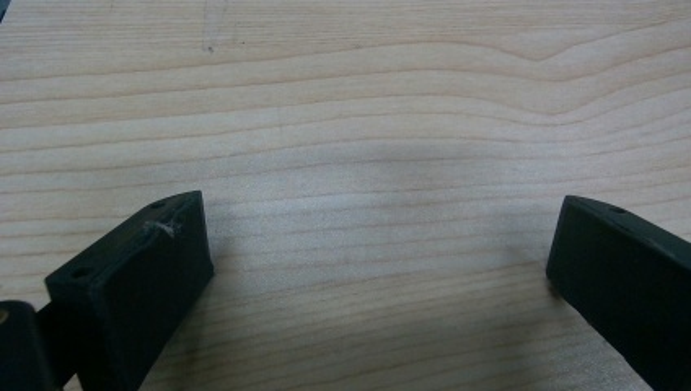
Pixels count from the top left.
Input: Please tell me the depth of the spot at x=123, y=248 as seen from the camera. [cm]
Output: 6.0 cm
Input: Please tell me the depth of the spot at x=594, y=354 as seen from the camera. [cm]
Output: 8.8 cm
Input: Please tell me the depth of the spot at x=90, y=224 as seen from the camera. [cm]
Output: 10.3 cm
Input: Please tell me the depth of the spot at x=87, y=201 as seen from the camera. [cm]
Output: 10.6 cm
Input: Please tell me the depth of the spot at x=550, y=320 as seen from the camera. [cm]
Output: 9.1 cm
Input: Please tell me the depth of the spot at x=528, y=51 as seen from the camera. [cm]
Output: 13.2 cm
